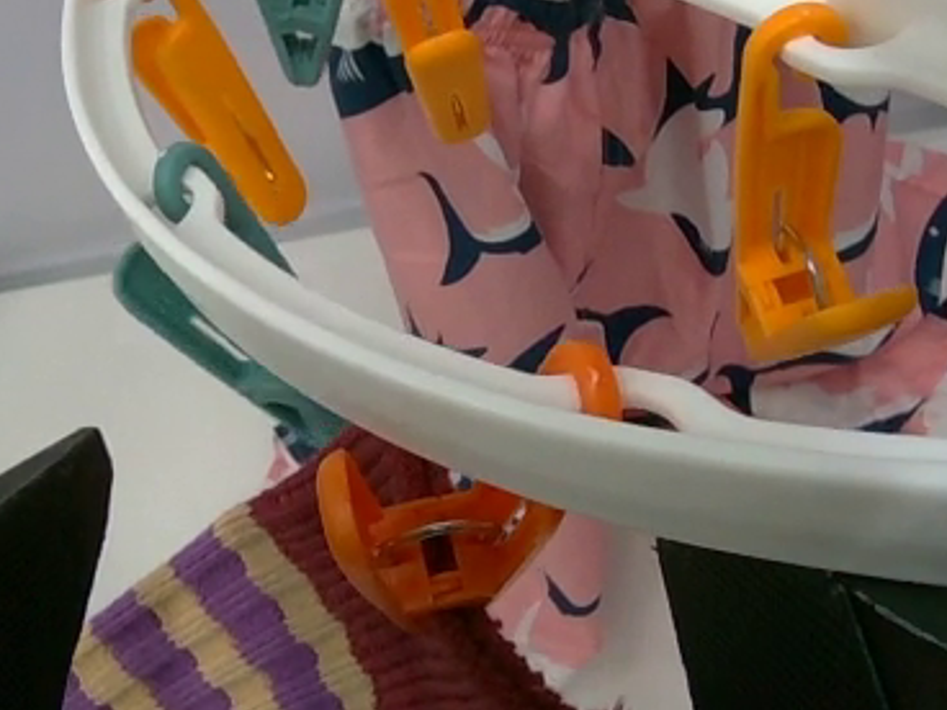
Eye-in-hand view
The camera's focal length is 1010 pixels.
Q1. To move the orange peg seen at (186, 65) toward the middle of the image, do I slide it right or left? Answer in JSON.
A1. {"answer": "right"}

Q2. If the orange peg were pushed to the right in the image, would it end up nearer the photo's centre? Answer in JSON.
A2. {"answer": "yes"}

